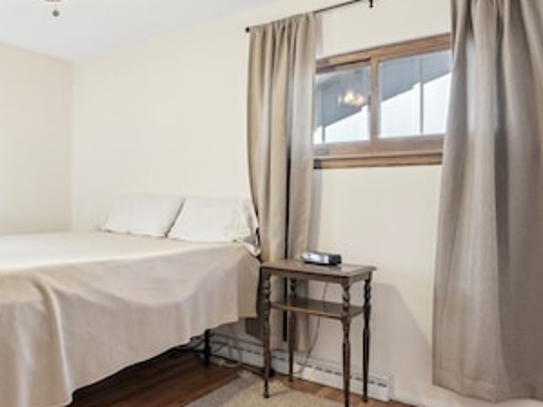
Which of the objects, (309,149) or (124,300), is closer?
(124,300)

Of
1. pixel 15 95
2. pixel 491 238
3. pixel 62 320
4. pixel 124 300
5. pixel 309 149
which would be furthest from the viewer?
pixel 15 95

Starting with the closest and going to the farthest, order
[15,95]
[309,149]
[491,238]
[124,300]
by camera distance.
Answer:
[124,300] → [491,238] → [309,149] → [15,95]

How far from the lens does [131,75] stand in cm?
381

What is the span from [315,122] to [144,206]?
1382 mm

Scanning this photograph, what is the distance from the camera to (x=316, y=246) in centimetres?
306

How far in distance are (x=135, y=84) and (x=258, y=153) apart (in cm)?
142

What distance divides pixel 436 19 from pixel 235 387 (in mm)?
2311

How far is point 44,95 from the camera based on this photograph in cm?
385

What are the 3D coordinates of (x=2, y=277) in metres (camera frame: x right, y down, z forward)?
(-0.98, 0.27, 1.53)

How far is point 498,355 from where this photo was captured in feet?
8.18

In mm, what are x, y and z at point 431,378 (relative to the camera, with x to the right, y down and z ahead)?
(771, 911, 2765)

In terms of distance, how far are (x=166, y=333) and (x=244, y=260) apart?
2.57 ft

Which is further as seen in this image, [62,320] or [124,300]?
[124,300]

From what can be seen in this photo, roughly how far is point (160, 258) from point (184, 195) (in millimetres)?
1239

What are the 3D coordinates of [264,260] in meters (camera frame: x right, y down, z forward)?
(-0.08, 0.36, 3.06)

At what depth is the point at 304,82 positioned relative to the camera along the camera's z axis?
9.86 ft

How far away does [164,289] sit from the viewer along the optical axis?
234 cm

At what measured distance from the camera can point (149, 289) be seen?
225 cm

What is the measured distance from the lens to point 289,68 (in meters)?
3.04

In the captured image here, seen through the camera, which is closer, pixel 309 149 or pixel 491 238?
pixel 491 238

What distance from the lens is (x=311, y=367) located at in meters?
3.03

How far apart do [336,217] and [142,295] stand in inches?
52.2
